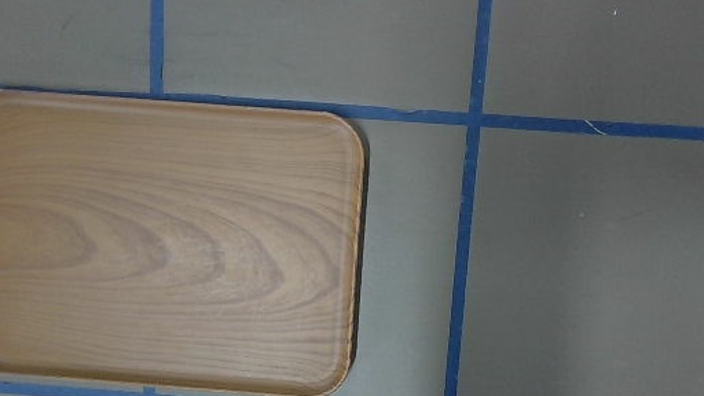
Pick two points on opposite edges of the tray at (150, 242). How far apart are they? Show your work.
Real size ≈ 22.6 cm
Edge pixels: (145, 383), (167, 102)
Apparent size = √((167 − 145)² + (383 − 102)²) = 282 px
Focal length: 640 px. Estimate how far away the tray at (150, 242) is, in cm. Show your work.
Distance = focal length × real size ÷ apparent size = 640 × 22.6 ÷ 282 = 51.3 cm
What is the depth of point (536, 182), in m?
0.490
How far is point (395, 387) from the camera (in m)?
0.514
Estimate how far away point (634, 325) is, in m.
0.502
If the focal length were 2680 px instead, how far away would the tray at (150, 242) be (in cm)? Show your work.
Distance = focal length × real size ÷ apparent size = 2680 × 22.6 ÷ 282 = 214.8 cm
